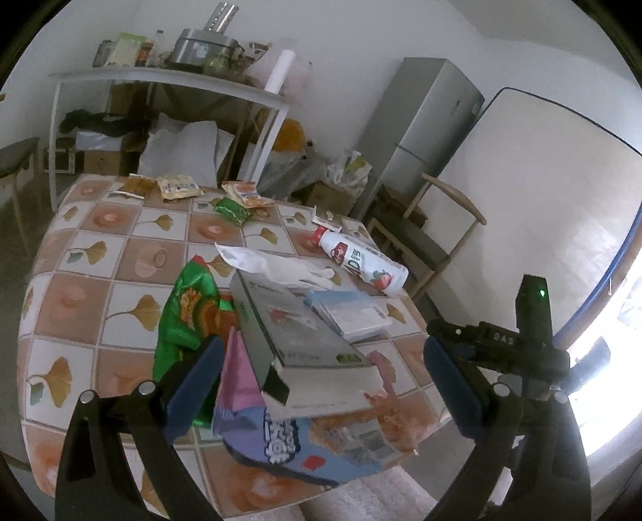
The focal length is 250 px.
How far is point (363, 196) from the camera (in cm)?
193.6
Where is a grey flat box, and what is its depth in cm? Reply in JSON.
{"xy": [297, 341], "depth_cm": 17.9}
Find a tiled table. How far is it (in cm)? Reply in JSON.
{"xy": [124, 261], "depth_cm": 25.5}
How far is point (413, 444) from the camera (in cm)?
18.1
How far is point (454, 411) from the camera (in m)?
0.070
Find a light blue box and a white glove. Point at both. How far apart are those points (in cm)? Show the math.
Light blue box: pixel (349, 313), depth ~ 31.0 cm
White glove: pixel (277, 265), depth ~ 36.9 cm
Offset across the image ~ 12.0 cm
Depth offset = 36.9 - 31.0 = 5.9 cm
Total distance = sqrt(offset across the image**2 + depth offset**2) = sqrt(12.0**2 + 5.9**2) = 13.4 cm
